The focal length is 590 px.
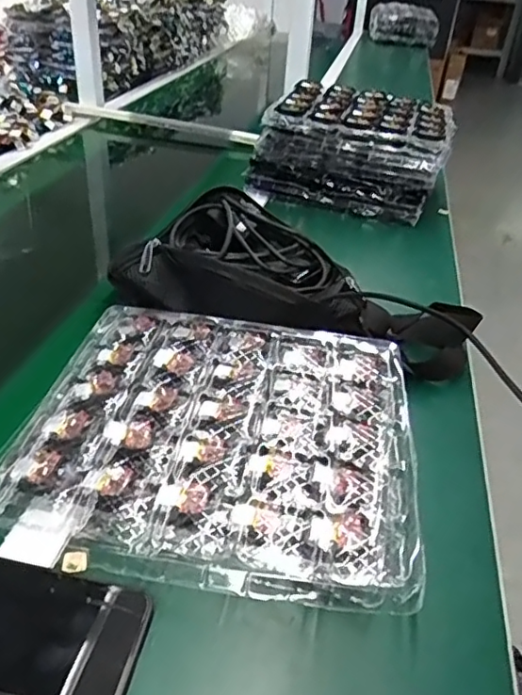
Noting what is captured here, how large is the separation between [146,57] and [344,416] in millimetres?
1510

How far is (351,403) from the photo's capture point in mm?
495

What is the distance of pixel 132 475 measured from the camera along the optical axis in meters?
0.414

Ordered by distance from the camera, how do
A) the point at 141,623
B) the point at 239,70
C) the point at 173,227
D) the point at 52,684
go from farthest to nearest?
the point at 239,70 → the point at 173,227 → the point at 141,623 → the point at 52,684

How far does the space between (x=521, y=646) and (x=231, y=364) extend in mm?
965

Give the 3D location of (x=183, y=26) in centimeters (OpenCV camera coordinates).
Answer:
(-24.3, -100.3, 184.3)

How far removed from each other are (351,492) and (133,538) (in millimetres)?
153

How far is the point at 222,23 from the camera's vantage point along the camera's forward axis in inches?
85.75

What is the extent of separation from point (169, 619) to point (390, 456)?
195 mm

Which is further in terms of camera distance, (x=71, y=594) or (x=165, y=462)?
(x=165, y=462)

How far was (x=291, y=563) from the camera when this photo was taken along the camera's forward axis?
36.7 cm

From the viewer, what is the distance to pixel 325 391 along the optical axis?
508mm

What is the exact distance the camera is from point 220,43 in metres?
2.239

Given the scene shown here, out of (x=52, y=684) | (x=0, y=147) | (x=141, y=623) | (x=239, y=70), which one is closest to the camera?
(x=52, y=684)

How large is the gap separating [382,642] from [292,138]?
75.3 centimetres

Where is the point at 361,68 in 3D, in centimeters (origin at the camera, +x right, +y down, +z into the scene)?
(45.6, -126.8, 266.5)

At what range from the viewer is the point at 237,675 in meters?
0.340

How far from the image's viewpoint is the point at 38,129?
45.31 inches

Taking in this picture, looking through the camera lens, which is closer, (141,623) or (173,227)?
(141,623)

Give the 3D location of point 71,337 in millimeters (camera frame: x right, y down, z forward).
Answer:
(-226, -12, 701)

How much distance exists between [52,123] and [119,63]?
0.408 meters

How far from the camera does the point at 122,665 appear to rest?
0.334 metres

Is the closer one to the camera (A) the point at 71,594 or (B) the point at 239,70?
(A) the point at 71,594
